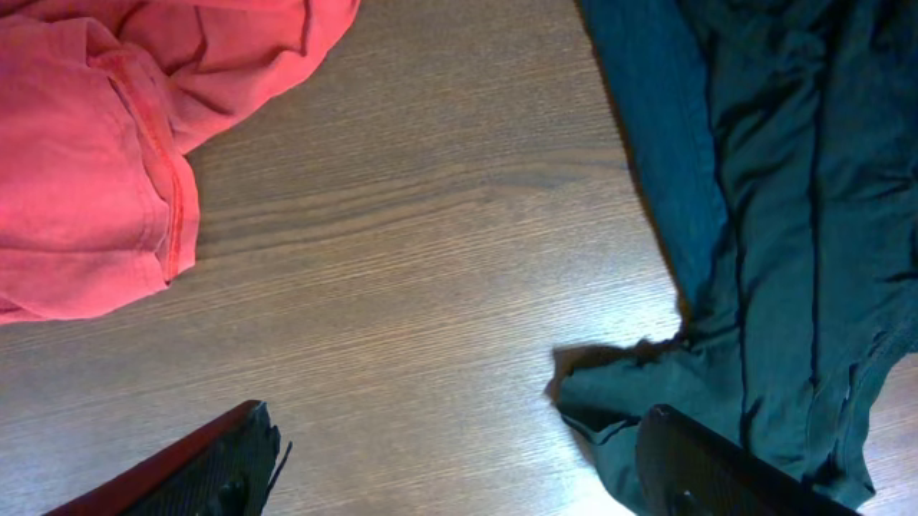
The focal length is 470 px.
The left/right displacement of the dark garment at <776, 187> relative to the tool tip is 7.7 inches right.
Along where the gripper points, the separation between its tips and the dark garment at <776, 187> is 8.0 inches.
